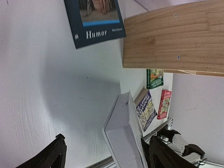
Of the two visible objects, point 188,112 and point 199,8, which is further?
point 188,112

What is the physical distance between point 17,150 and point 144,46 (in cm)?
48.4

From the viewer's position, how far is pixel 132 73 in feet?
1.597

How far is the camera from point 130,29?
40.6 cm

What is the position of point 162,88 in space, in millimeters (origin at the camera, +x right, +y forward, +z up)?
(353, 723, -42)

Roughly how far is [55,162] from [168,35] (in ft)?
1.226

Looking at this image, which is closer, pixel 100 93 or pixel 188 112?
pixel 100 93

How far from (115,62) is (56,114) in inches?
10.14

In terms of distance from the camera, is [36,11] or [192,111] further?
[192,111]

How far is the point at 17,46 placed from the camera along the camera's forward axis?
20.7cm

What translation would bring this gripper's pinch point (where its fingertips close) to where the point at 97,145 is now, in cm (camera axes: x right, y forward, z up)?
(-4.0, 30.0, -17.6)

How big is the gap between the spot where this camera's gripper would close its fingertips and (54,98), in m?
0.233

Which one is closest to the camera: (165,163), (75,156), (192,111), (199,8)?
(165,163)

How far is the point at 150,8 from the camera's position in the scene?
0.537 metres

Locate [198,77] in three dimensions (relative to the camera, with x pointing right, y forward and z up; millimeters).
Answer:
(685, 728, 38)

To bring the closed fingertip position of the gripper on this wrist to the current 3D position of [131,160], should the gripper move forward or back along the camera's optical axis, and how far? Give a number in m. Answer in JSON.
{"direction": "forward", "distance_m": 0.093}

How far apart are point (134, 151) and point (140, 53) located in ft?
0.988

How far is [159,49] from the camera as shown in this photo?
0.328 meters

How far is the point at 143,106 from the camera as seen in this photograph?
530 millimetres

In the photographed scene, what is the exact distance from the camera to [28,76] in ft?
0.763

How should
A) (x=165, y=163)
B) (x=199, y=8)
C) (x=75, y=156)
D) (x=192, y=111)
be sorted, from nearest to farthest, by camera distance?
1. (x=165, y=163)
2. (x=199, y=8)
3. (x=75, y=156)
4. (x=192, y=111)

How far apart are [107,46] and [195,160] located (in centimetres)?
58.7

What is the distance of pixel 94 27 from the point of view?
0.974 feet

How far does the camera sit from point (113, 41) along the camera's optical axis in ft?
1.313

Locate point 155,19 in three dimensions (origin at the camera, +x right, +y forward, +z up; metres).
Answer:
(0.151, 0.325, 0.202)

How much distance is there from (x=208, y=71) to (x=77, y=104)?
36.3 cm

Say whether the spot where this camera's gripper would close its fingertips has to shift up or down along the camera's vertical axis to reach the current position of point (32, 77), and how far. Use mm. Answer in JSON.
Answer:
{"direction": "up", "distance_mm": 63}
